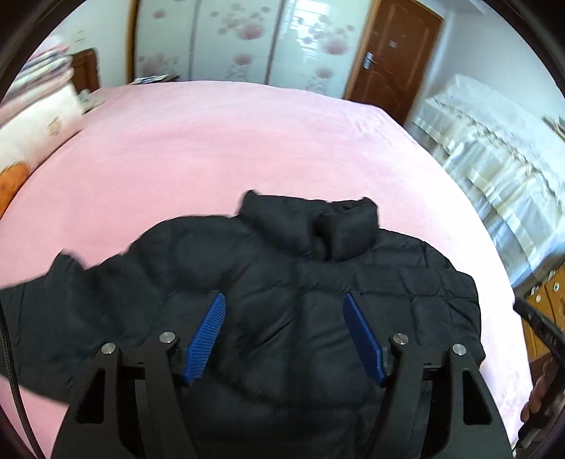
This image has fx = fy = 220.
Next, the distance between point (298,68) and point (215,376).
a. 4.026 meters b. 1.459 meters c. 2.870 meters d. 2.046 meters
d

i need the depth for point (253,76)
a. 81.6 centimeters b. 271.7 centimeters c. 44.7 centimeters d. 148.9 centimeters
d

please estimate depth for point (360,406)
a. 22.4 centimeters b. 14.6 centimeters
b

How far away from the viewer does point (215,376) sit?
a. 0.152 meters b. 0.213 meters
a

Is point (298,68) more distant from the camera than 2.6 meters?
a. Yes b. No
b

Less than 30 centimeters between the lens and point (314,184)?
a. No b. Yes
a

